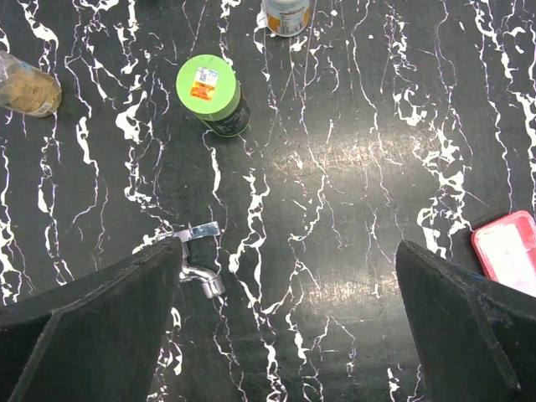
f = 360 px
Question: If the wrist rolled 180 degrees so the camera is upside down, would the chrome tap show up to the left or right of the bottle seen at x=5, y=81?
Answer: Left.

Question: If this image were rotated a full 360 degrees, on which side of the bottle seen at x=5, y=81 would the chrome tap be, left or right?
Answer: Right.

